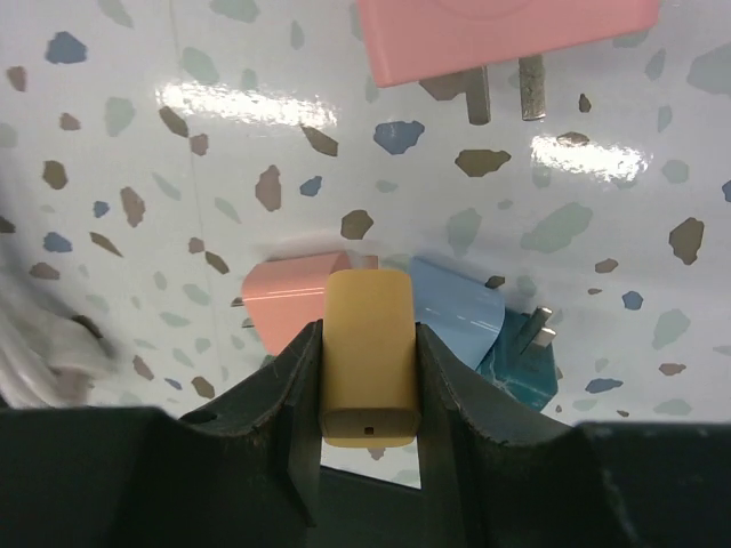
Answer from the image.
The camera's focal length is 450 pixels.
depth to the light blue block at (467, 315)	17.2 cm
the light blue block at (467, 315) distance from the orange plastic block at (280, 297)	7.6 cm
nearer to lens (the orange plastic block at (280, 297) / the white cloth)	The orange plastic block
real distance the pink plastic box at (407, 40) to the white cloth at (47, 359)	28.0 cm
